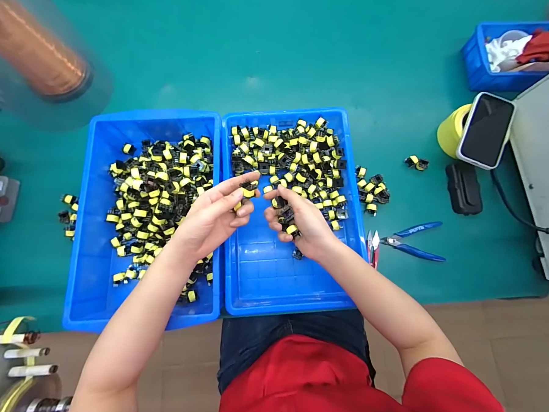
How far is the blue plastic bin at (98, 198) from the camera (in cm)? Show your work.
Edge pixels: (167, 109), (168, 329)
True span across the line of sight ≈ 39.7 cm
Span in the image = sqrt((168 - 167)^2 + (329 - 109)^2) = 220 px
Focal length ≈ 240 px
Distance = focal length * true span / span in the image = 240 * 39.7 / 220 = 43.3 cm
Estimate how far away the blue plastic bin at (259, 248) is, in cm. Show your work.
Edge pixels: (296, 109), (296, 311)
True span across the line of sight ≈ 37.9 cm
Span in the image = 311 - 109 = 202 px
Distance = focal length * true span / span in the image = 240 * 37.9 / 202 = 45.0 cm
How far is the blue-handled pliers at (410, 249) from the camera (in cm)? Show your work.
Edge pixels: (380, 239), (445, 260)
True span across the line of sight ≈ 13.3 cm
Span in the image = sqrt((445 - 380)^2 + (260 - 239)^2) = 68 px
Distance = focal length * true span / span in the image = 240 * 13.3 / 68 = 46.9 cm
